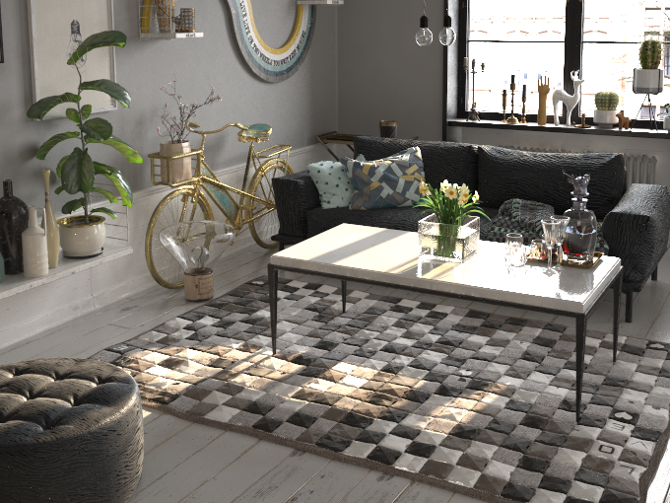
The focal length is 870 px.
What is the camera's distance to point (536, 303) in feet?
11.5

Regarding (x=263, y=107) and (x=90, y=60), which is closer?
(x=90, y=60)

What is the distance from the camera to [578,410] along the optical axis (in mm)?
3524

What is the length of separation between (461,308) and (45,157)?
2.34 m

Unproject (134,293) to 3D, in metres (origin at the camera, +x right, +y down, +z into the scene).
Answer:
(-1.17, 0.24, 5.16)

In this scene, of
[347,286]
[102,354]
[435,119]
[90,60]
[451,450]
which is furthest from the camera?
[435,119]

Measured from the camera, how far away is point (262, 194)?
20.6ft

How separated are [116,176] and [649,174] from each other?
3843 millimetres

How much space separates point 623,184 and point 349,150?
253cm

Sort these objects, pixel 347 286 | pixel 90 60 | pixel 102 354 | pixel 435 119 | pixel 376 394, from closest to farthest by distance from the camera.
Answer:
1. pixel 376 394
2. pixel 102 354
3. pixel 90 60
4. pixel 347 286
5. pixel 435 119

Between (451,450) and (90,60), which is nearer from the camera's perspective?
(451,450)

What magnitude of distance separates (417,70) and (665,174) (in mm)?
1962

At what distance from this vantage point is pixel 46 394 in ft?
9.97

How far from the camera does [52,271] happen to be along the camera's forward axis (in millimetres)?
4250

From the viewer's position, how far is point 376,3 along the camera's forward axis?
6.67 meters

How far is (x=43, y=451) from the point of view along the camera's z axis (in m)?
2.73

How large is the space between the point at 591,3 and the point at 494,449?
115 feet

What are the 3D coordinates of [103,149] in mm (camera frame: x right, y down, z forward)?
(-1285, -565, 4803)

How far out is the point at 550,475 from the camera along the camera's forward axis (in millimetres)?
3145

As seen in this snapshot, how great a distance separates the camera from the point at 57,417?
9.45 feet

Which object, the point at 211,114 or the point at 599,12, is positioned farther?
the point at 599,12

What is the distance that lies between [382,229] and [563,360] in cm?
109

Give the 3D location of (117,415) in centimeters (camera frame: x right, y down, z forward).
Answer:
(-71, 53, 291)
